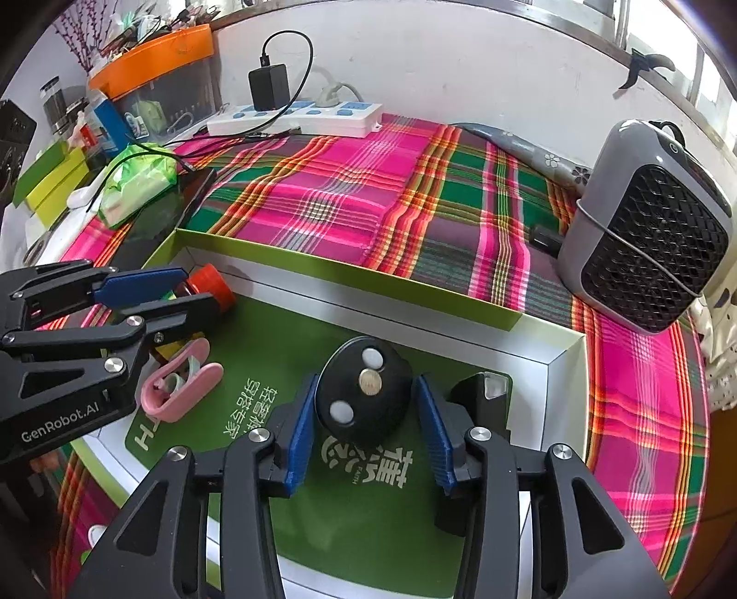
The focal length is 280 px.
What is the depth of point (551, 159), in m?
0.232
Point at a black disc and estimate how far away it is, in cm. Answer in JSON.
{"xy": [359, 417], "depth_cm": 10.3}
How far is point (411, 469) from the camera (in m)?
0.107
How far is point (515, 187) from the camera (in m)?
0.233
